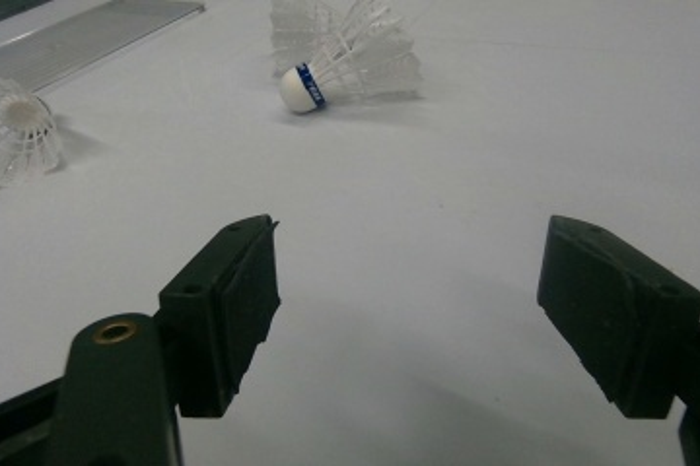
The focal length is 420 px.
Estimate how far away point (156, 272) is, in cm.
17.4
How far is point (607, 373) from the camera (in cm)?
7.7
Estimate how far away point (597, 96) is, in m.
0.235
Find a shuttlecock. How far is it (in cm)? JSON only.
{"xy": [8, 125], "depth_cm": 24.0}
